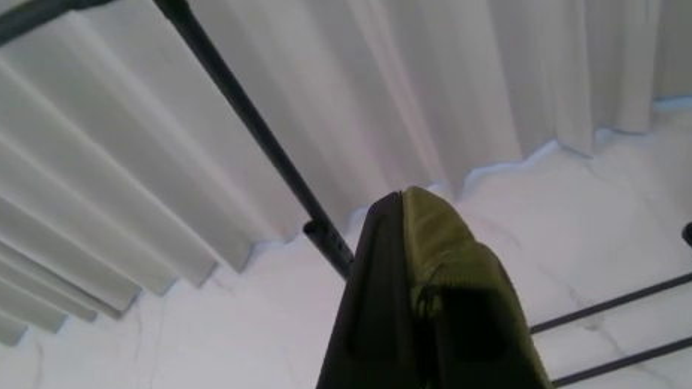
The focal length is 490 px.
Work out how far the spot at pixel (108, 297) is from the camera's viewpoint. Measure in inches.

69.2 in

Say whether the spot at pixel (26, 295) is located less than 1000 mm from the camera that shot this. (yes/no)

no

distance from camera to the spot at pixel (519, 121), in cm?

141.5 cm

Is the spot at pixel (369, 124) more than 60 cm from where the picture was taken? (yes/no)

yes

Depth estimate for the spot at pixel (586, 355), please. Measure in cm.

109.9 cm

